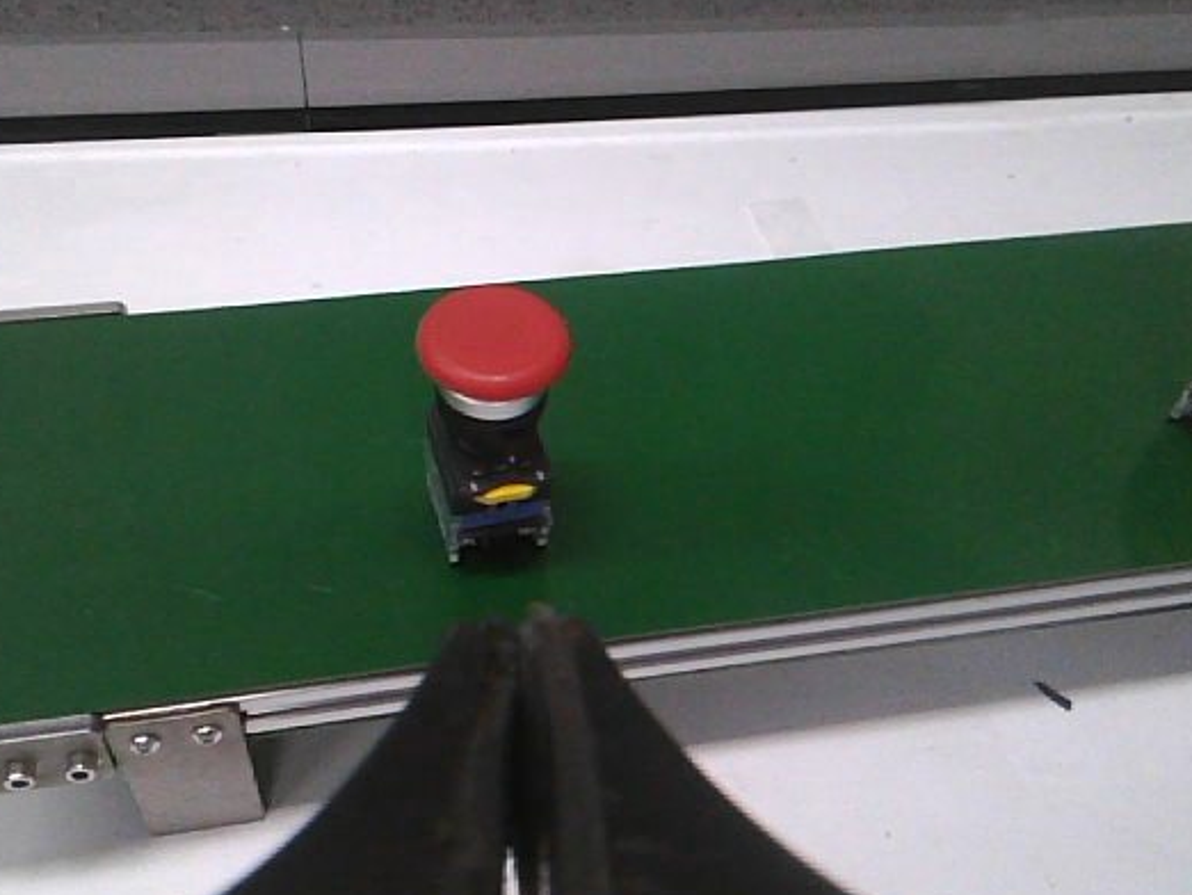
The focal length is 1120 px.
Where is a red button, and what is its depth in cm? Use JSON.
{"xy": [492, 341], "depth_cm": 26.8}
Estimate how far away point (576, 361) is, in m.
0.376
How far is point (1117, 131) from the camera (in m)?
0.614
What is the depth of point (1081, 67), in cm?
62.8
